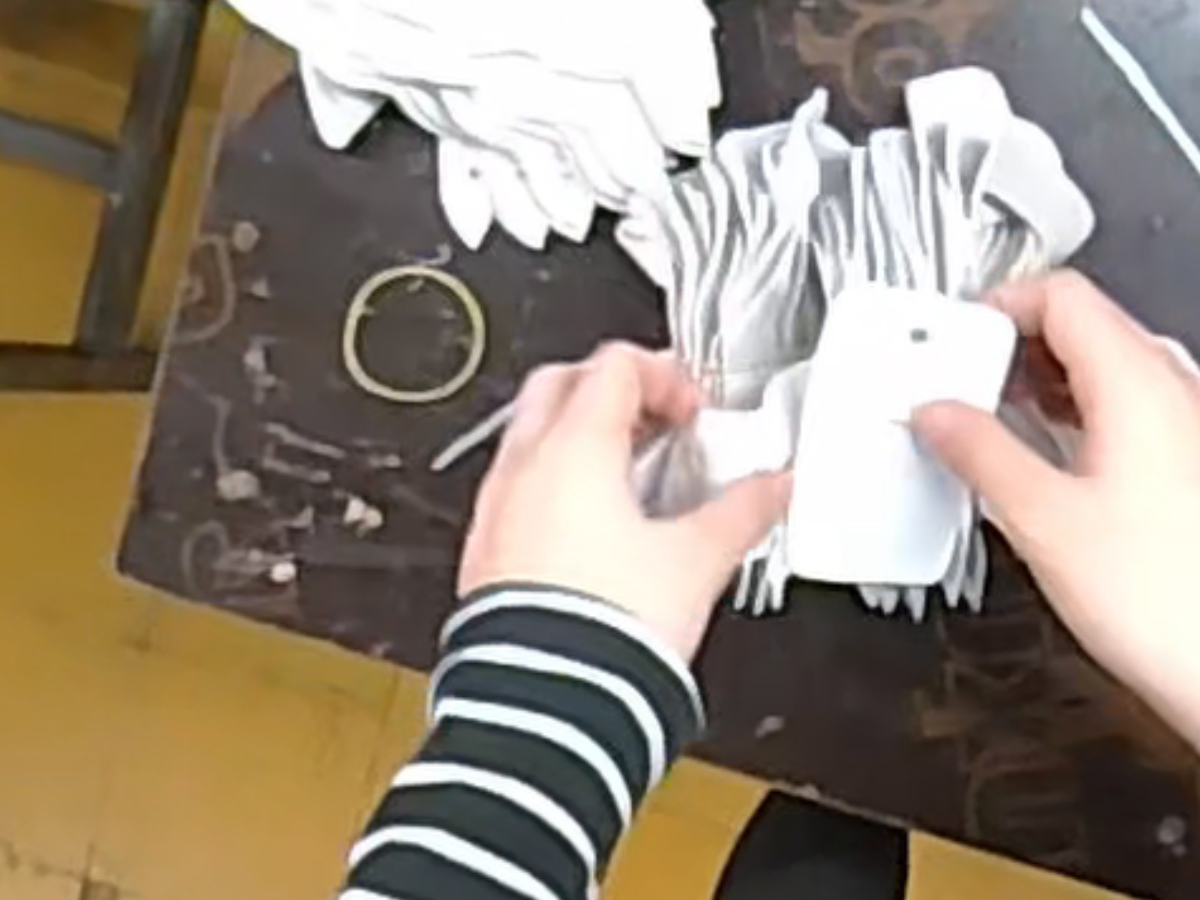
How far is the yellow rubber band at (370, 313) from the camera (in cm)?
61.1
